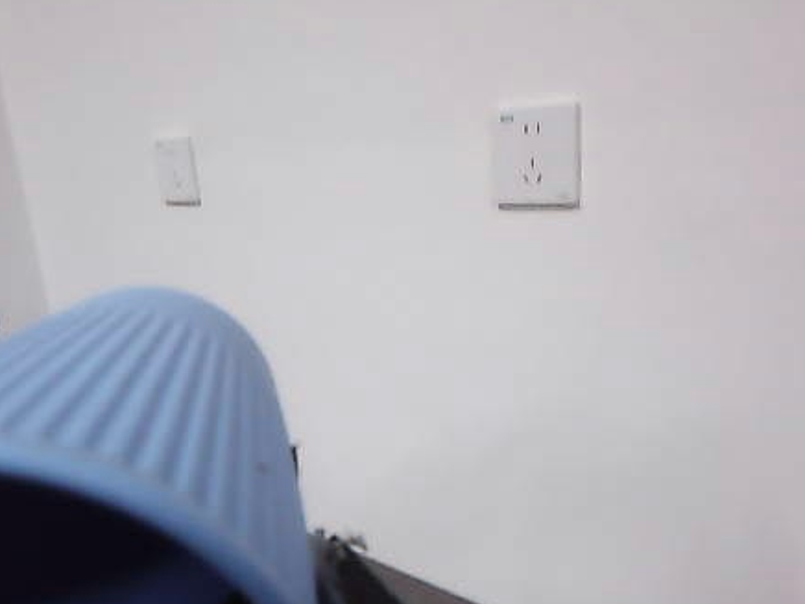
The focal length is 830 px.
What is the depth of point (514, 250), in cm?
78.0
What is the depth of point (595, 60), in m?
0.672
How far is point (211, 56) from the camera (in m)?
0.946
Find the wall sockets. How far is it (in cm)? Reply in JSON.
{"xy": [538, 150], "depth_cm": 72.9}
